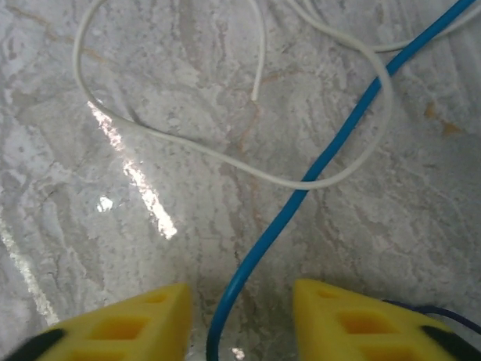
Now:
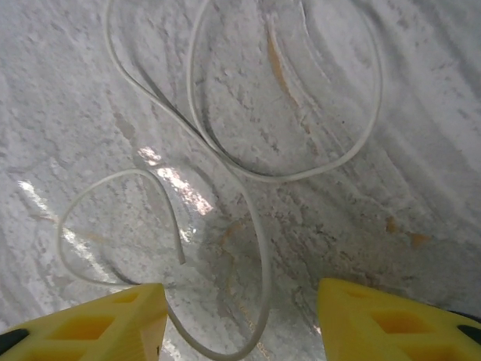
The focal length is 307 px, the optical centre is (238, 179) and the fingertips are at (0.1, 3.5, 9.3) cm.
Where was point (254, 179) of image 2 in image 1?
[310, 30]
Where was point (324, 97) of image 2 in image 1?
out of view
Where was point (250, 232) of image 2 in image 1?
[286, 86]
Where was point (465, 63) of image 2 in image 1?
out of view
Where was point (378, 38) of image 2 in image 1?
out of view
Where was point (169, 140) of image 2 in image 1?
out of view
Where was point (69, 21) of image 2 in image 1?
out of view
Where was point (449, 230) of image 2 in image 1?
[479, 126]
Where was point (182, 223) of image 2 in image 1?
[212, 60]
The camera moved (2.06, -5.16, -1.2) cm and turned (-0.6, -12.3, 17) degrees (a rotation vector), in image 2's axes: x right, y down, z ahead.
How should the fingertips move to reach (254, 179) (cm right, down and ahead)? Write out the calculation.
Match in image 1: (310, 30)
Lens distortion: small
With the camera's turn undone = (310, 30) rotated by (0.6, 12.3, -17) degrees = (332, -9)
Parallax in y = -9 - 179 = -188 px
Pixels from centre = -9 - 179 = -188 px
Depth = (focal length × move down - pixels from centre × move ahead) / parallax = (307 × (-5.16) - (-188) × (-1.2)) / (-188) = (-1584.12 - 225.6) / (-188) = -1809.72 / (-188) = 9.6 cm
Right of the camera = (x - centre x) × depth / focal length = (254 - 238) × 9.6 / 307 = 0.5 cm
Down from the camera = (y - centre y) × depth / focal length = (179 - 179) × 9.6 / 307 = 0.0 cm
Offset = (right, down, depth) - fingertips = (0.5, 0.0, 9.6) - (0.1, 3.5, 9.3) = (0.4, -3.5, 0.3) cm
If I closed now, would that point be between the fingertips? no
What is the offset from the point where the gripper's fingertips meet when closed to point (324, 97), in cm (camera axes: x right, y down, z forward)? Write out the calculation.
Match in image 1: out of view, so can't triangulate
Depth ≈ 8.7 cm
Right of the camera = (x - centre x) × depth / focal length = (324 - 238) × 8.7 / 307 = 2.4 cm
Down from the camera = (y - centre y) × depth / focal length = (97 - 179) × 8.7 / 307 = -2.3 cm
Offset = (right, down, depth) - fingertips = (2.4, -2.3, 8.7) - (0.1, 3.5, 9.3) = (2.3, -5.8, -0.6) cm
If I closed now, would that point be between the fingertips? no
